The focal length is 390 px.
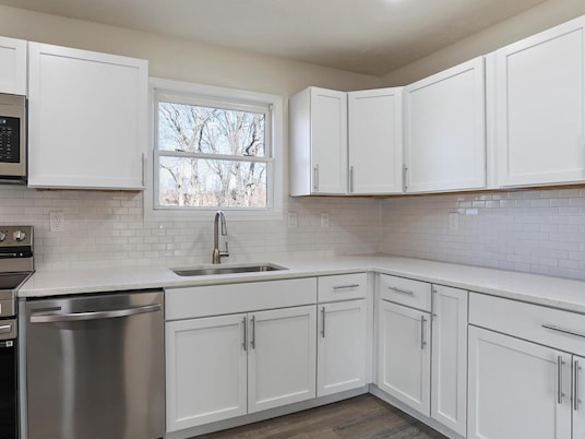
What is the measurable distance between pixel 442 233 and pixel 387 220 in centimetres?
60

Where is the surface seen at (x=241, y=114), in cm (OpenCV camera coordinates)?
(-41, -84, 309)

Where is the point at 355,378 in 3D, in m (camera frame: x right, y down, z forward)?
(0.41, 1.05, 2.67)

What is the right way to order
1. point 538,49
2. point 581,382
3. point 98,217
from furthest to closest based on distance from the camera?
point 98,217 → point 538,49 → point 581,382

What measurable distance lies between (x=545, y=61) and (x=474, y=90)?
40 centimetres

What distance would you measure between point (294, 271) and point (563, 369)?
4.49 ft

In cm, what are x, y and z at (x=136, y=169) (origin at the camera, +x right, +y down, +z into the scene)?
(-93, -30, 229)

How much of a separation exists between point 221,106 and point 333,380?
212cm

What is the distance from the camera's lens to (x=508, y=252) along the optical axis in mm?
2590

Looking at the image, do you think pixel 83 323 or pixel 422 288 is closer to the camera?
pixel 83 323

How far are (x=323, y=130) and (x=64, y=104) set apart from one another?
1718mm

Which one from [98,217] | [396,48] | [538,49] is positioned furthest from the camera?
[396,48]

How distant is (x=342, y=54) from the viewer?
10.1 ft

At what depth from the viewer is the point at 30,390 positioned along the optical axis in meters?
1.79

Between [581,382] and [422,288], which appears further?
[422,288]

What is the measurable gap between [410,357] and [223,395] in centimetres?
113

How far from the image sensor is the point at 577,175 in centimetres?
193

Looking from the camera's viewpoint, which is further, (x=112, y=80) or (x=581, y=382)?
(x=112, y=80)

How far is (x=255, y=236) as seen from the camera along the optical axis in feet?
9.99

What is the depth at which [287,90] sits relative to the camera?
125 inches

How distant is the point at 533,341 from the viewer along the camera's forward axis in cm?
181

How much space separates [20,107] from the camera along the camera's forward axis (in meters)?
1.96

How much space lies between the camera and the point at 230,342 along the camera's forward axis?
2.25 meters
